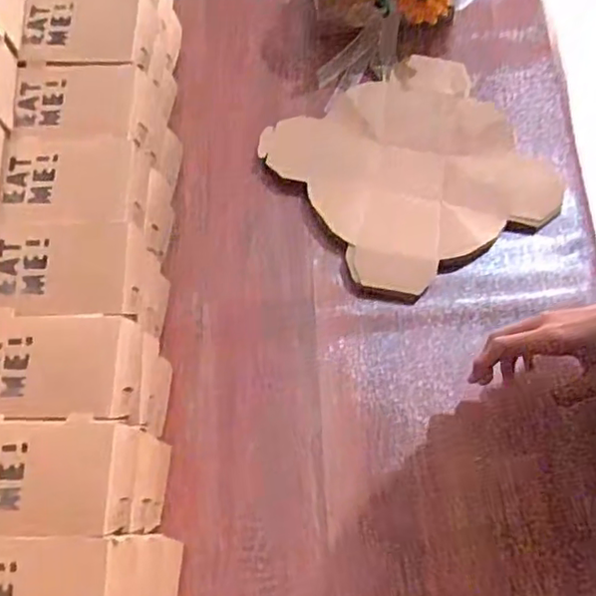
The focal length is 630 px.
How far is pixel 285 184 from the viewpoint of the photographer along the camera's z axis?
763 mm

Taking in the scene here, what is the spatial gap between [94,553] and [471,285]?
0.48 meters

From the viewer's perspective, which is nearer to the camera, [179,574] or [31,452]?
[31,452]

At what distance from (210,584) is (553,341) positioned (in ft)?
1.32

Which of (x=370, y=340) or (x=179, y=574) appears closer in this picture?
(x=179, y=574)

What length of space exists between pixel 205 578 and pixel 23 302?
1.056 ft

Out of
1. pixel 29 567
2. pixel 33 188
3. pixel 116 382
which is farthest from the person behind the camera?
pixel 33 188

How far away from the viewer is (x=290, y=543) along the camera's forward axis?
0.65 metres

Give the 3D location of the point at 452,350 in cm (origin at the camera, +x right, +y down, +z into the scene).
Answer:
(17.3, 5.8, 70.4)

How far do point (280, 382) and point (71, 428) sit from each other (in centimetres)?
25.2

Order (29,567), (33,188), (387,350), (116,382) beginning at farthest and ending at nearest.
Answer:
(387,350) → (33,188) → (116,382) → (29,567)

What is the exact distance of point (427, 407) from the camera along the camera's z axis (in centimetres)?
69.6

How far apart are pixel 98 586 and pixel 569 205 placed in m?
0.64

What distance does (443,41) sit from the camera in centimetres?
83.4

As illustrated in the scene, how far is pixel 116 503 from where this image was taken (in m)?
0.52

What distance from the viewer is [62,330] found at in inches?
22.17

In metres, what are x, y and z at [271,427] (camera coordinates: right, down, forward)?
(-0.029, 0.143, 0.698)

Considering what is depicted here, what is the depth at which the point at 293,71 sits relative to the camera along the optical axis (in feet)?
2.72

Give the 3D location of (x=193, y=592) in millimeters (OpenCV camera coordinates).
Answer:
(-103, 291, 622)

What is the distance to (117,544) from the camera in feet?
1.66

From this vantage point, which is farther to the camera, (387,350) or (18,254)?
(387,350)

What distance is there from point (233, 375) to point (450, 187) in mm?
344

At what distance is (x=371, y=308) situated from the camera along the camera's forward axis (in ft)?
2.36
